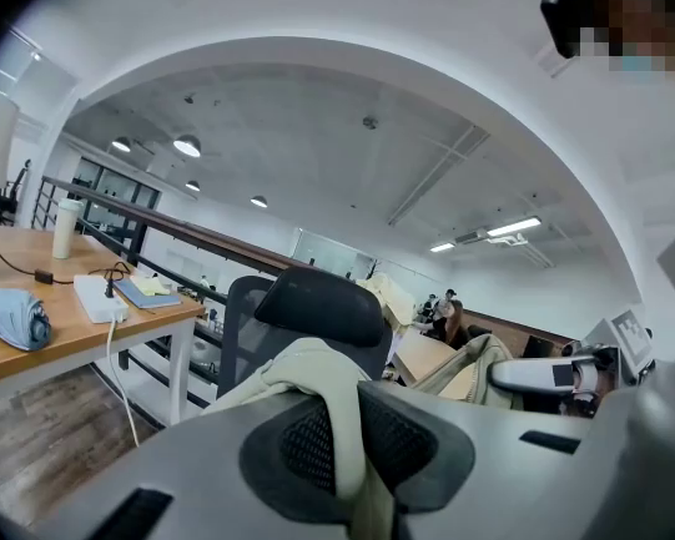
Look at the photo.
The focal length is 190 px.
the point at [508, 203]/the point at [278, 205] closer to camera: The point at [508, 203]
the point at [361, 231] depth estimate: 5.61 m
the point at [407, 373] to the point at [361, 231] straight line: 5.23 m
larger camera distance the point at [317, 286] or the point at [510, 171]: The point at [510, 171]
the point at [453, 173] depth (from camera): 2.89 m
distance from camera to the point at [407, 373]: 0.65 m
